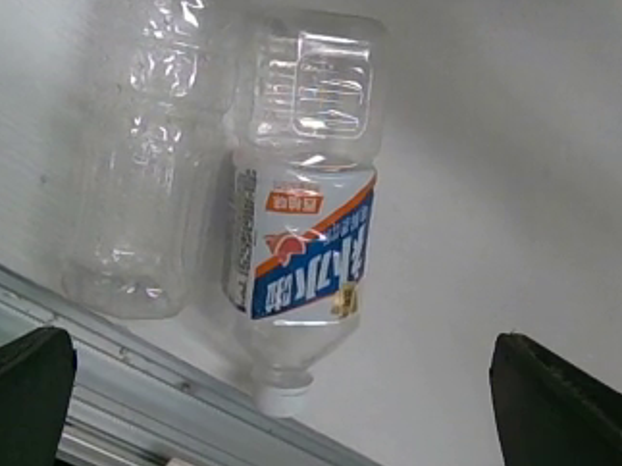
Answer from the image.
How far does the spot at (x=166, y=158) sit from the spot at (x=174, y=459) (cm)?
18.1 centimetres
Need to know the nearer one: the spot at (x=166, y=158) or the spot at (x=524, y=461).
the spot at (x=524, y=461)
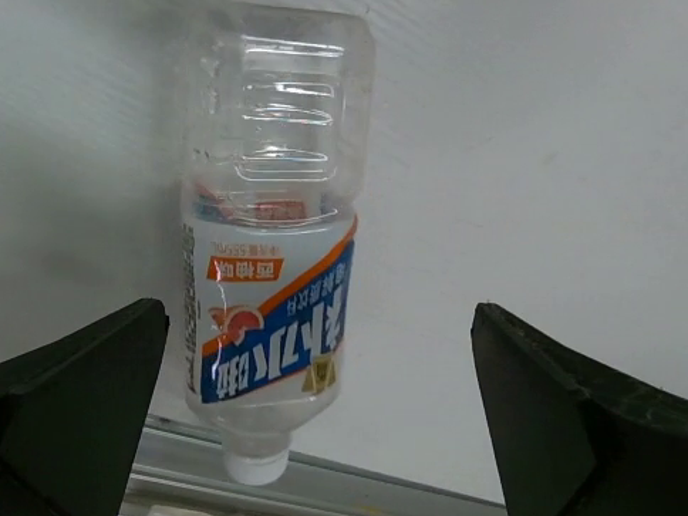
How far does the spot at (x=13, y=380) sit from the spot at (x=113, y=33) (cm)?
15.9 centimetres
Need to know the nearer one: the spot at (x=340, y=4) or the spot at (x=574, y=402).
the spot at (x=574, y=402)
